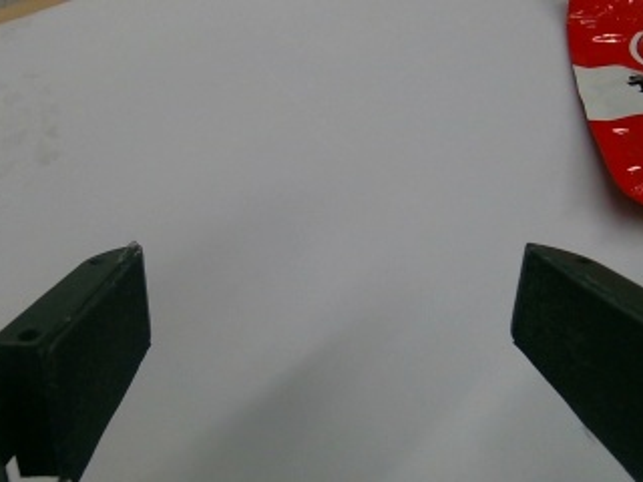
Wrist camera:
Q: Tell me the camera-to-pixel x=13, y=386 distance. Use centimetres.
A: About 5.9 cm.
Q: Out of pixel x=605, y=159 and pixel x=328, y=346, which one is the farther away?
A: Pixel x=605, y=159.
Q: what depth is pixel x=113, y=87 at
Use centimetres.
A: About 26.1 cm.
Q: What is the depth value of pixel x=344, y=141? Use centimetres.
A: About 22.9 cm.
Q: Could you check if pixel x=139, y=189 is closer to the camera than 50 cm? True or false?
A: True.
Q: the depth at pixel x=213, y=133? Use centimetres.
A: About 23.3 cm.
